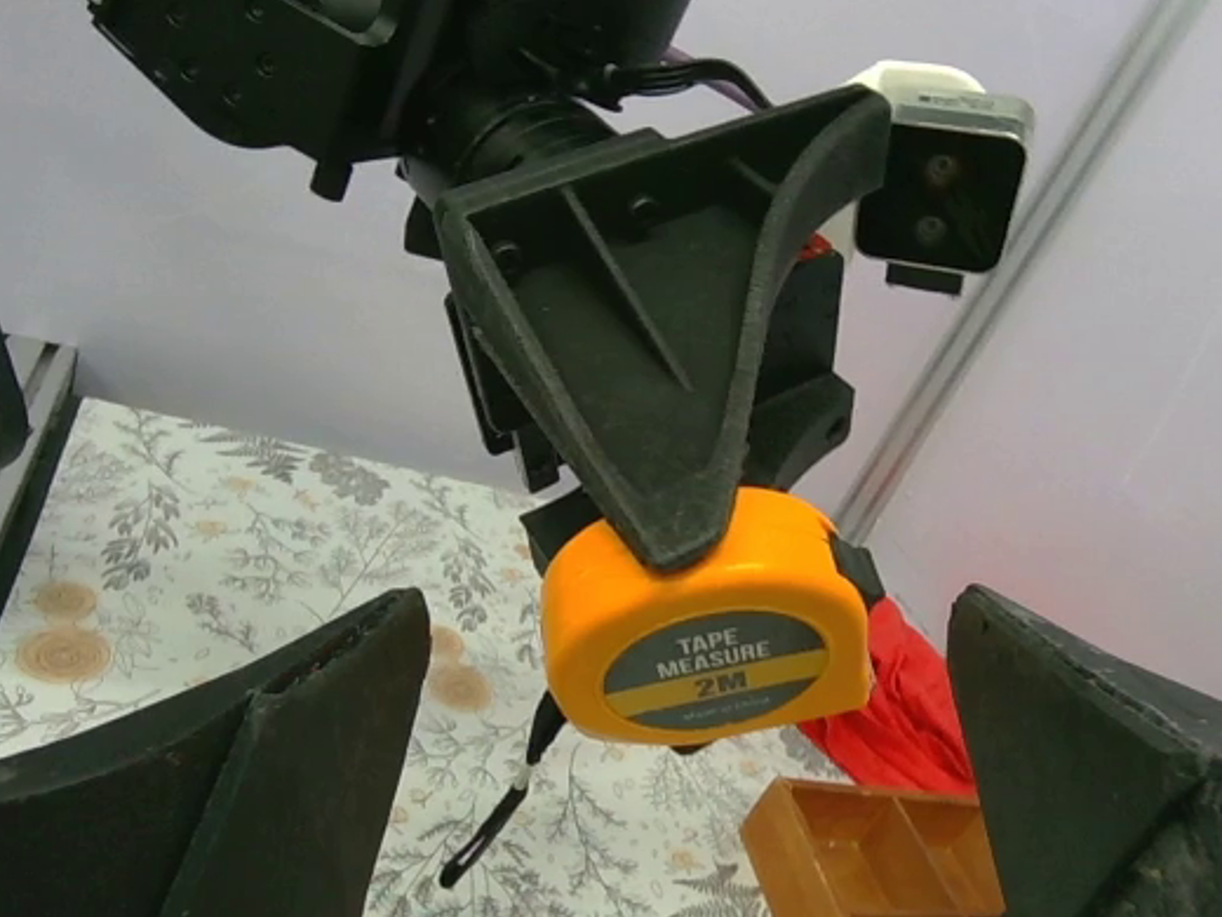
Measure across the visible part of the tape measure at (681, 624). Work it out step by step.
Real size ≈ 5.2 cm
Opposite edges: (547, 653), (857, 588)
Size in pixels = √((857 - 547)² + (653 - 588)²) = 317 px
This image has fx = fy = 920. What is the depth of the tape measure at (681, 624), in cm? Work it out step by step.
Depth = focal length × real size / size in pixels = 920 × 5.2 / 317 = 15.1 cm
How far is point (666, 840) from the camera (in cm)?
51.7
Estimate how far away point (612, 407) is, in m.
0.16
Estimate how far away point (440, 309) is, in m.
0.73
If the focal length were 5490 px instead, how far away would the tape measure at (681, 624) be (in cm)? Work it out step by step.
Depth = focal length × real size / size in pixels = 5490 × 5.2 / 317 = 90.1 cm
